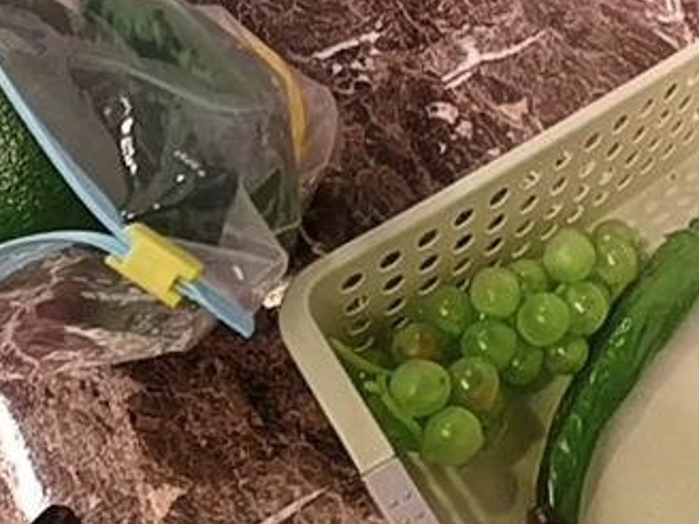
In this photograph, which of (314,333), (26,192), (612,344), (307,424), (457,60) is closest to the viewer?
(26,192)

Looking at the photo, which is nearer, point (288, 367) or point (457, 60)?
point (288, 367)

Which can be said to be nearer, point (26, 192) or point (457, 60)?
point (26, 192)

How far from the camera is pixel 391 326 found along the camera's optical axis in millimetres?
275

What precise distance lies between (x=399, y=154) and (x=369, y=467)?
0.612 feet

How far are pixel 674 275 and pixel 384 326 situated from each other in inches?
4.56

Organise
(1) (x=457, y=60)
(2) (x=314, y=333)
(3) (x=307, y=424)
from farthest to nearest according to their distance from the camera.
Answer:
1. (1) (x=457, y=60)
2. (3) (x=307, y=424)
3. (2) (x=314, y=333)

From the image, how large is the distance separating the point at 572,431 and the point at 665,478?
50mm

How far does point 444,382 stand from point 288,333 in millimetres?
51

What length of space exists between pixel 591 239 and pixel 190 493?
0.18 metres

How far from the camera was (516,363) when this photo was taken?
0.25 meters

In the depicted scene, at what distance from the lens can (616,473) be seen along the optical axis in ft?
0.86

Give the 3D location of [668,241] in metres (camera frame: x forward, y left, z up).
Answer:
(0.283, -0.131, 0.006)

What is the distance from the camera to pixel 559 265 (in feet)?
0.82

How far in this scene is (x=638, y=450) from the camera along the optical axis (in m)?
0.27

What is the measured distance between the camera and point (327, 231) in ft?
1.08

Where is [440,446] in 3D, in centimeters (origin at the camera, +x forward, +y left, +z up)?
(22.1, -2.8, -5.7)

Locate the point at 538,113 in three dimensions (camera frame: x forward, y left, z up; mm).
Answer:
(352, -95, 72)

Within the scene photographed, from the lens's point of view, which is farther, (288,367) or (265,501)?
(288,367)

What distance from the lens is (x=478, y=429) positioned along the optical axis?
0.22m

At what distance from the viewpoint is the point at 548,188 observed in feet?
0.86

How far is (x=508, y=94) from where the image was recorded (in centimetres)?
35.9

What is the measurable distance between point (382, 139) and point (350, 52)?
0.210ft
